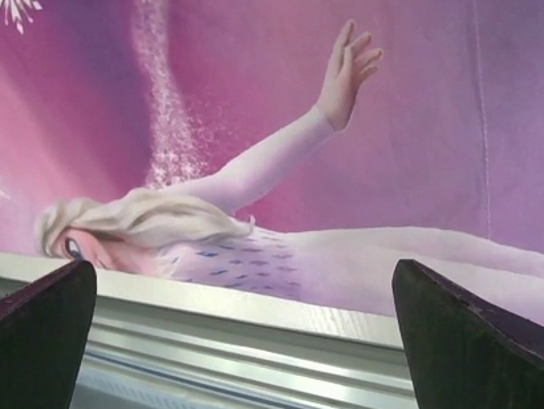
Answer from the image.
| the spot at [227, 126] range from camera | 10.1 in |
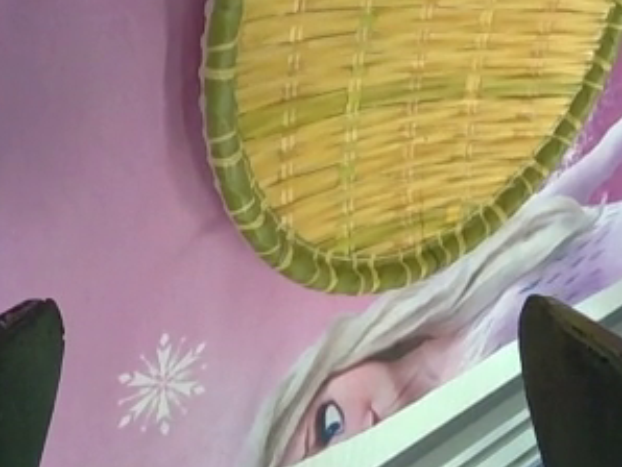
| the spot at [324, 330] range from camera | 11.4 in |
